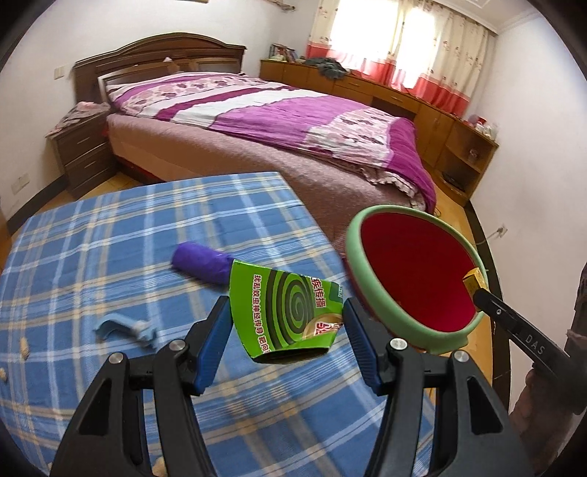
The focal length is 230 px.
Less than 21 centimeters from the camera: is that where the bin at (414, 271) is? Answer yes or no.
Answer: no
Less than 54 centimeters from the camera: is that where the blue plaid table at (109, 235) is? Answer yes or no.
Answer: yes
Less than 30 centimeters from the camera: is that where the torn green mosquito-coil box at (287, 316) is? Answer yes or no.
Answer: yes
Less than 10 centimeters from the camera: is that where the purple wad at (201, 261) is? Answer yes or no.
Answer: no
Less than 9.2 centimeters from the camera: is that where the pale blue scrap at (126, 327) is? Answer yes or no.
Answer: no
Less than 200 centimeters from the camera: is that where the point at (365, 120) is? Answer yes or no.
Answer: yes
